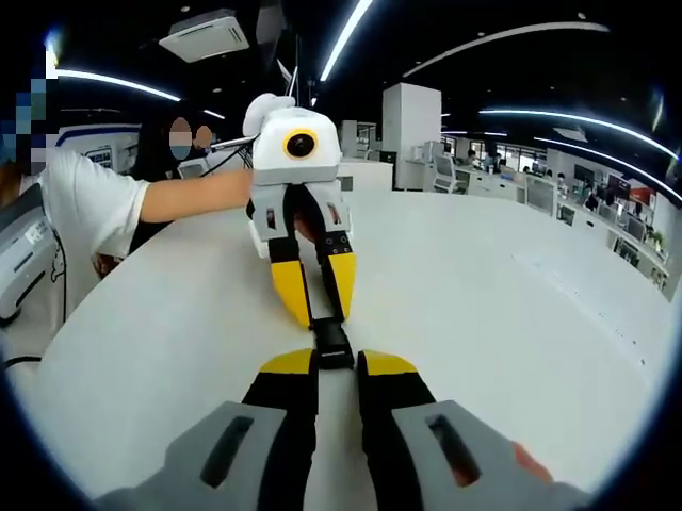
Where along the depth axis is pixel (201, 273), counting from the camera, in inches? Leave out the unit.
8
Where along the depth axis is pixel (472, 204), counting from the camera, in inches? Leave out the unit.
22
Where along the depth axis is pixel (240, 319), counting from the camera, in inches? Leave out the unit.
6
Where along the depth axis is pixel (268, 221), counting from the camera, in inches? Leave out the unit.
7
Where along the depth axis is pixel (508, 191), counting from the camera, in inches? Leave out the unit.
77
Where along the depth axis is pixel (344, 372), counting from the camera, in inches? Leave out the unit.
5
